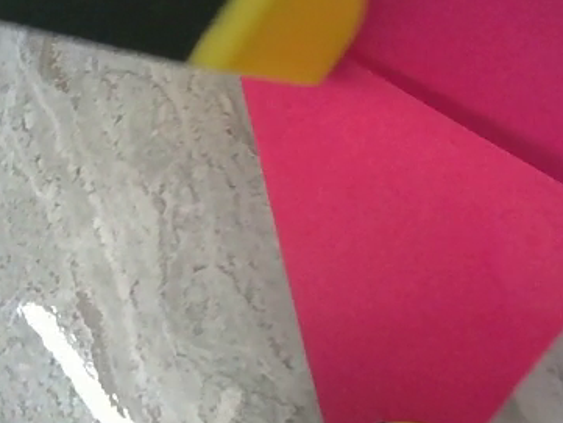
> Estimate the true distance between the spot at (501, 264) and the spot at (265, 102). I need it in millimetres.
66mm.
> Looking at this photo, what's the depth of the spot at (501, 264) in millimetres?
136mm.
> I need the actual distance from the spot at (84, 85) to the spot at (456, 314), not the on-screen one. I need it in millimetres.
115mm.
